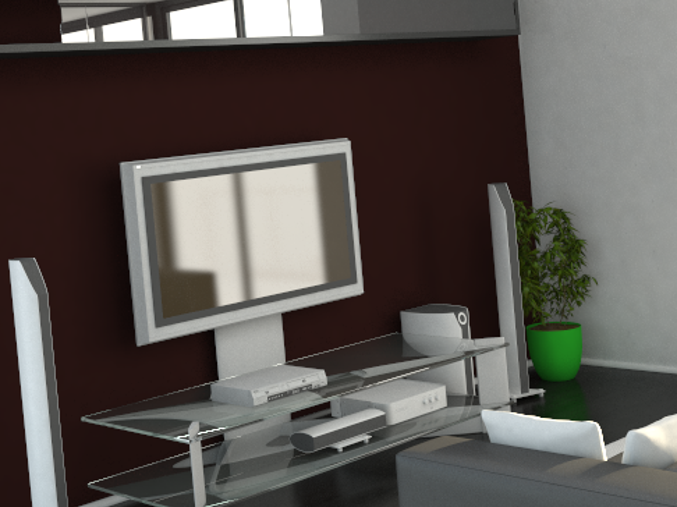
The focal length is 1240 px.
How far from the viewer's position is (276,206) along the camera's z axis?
5918mm

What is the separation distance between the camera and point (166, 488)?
5.17 metres

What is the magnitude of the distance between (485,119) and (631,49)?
35.8 inches

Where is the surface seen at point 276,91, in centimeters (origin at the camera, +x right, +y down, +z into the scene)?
(-31, -82, 617)

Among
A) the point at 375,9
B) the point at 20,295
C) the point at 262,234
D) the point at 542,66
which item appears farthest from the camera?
the point at 542,66

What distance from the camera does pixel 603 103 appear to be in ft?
23.9

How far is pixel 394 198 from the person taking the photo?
6.83 m

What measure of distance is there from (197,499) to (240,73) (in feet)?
7.12

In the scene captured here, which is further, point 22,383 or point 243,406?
point 243,406

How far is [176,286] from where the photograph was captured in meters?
5.49

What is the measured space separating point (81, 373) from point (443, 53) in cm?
297

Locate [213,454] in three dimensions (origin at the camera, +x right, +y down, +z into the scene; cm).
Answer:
(-57, 91, 564)

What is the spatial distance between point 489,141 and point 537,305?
3.31 ft

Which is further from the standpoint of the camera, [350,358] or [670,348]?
[670,348]

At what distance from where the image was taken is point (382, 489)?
5435mm

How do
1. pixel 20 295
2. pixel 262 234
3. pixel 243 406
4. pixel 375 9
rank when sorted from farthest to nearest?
pixel 375 9, pixel 262 234, pixel 243 406, pixel 20 295

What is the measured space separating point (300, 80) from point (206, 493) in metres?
2.25

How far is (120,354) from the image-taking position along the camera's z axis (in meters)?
5.51

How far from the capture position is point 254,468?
5.37 metres

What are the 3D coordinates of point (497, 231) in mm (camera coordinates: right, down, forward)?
(856, -122, 6808)

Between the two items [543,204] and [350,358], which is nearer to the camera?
[350,358]

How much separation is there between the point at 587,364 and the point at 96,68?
368cm

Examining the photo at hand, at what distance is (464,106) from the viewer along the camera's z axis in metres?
7.26
